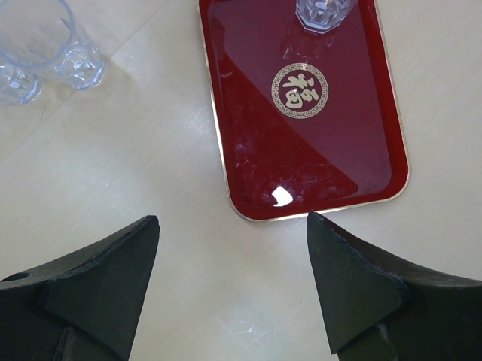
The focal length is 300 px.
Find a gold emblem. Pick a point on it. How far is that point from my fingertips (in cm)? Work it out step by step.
Where the fingertips would meet: pixel (231, 221), depth ~ 14.9 cm
Gold emblem: pixel (300, 86), depth ~ 29.0 cm
Forward = object depth - fingertip depth = 29.0 - 14.9 = 14.1 cm
Right of the fingertips ~ 6.2 cm
Down from the fingertips ~ -11.4 cm
Total distance = sqrt(forward**2 + right**2 + down**2) = sqrt(14.1**2 + 6.2**2 + (-11.4)**2) = 19.2 cm
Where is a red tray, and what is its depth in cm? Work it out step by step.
Location: (310, 134)
Edge pixels: (215, 113), (392, 84)
Size in the image = sqrt((392 - 215)**2 + (113 - 84)**2) = 179 px
True size ~ 16.7 cm
Distance from the camera = focal length * true size / size in the image = 300 * 16.7 / 179 = 28.0 cm
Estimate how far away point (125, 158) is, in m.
0.291
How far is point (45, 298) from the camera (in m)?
0.064
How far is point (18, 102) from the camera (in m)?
0.296
